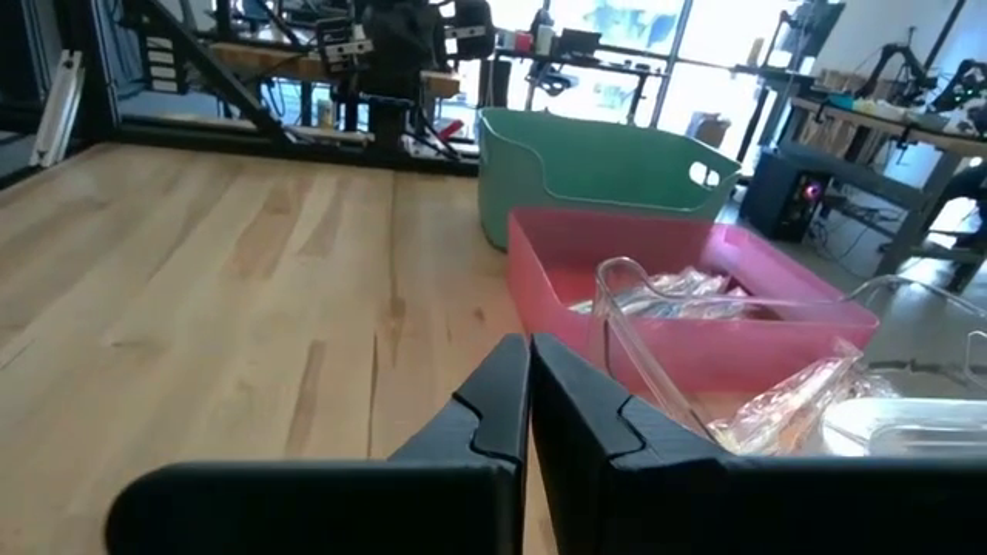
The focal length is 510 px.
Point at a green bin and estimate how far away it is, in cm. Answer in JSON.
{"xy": [560, 162], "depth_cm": 64.6}
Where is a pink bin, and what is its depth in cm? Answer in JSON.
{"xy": [720, 355], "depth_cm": 35.4}
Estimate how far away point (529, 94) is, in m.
4.542
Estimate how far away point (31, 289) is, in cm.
35.7
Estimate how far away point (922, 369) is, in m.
2.066
